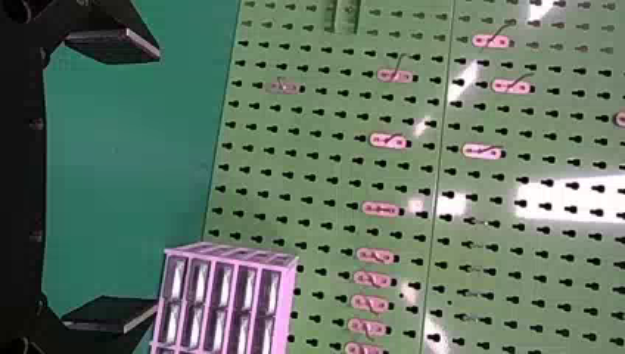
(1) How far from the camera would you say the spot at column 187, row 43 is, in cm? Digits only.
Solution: 56.4
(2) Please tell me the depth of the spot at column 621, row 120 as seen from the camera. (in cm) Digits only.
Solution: 66.3
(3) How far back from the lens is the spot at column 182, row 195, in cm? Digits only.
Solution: 60.7
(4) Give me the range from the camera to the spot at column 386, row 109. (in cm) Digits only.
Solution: 71.0
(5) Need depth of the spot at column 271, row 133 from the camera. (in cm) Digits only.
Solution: 72.7
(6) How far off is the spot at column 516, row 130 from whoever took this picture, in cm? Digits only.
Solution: 68.0
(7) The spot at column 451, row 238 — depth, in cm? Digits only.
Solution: 67.3
